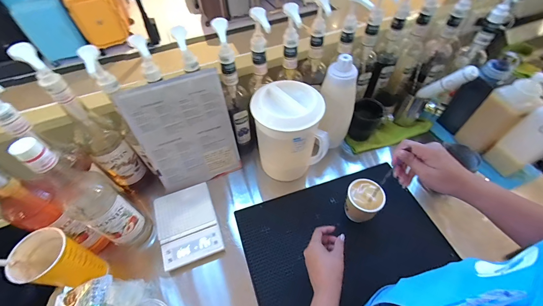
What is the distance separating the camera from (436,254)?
0.562 m

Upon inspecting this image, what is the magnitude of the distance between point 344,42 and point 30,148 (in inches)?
24.91

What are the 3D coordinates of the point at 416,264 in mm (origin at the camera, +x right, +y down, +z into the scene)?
(322, 248, 558)

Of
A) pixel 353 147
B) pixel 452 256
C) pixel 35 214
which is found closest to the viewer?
pixel 35 214

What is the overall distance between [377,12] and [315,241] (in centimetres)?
52.9

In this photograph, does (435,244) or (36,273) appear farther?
(435,244)

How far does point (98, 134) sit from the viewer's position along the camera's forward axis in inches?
20.98

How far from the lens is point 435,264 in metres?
0.552

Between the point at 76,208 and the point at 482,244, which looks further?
the point at 482,244

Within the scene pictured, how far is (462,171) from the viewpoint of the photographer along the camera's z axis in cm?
37.8

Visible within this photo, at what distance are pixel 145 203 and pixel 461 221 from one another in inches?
32.37

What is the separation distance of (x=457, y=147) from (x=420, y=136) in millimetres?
159

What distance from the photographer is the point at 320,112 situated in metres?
0.535

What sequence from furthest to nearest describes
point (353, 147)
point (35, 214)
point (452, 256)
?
point (353, 147) → point (452, 256) → point (35, 214)

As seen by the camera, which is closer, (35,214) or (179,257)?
(35,214)

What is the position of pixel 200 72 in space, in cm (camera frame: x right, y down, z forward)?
(-14.4, -16.4, 51.1)

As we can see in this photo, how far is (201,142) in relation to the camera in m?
0.612

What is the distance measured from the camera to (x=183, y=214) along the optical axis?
605mm

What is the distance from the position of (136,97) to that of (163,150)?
0.137m

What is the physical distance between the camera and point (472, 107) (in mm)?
693

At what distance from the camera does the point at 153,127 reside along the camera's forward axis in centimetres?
54.3

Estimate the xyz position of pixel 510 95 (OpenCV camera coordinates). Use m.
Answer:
(0.564, -0.136, 0.592)

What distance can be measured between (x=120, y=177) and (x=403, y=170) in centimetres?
63.7
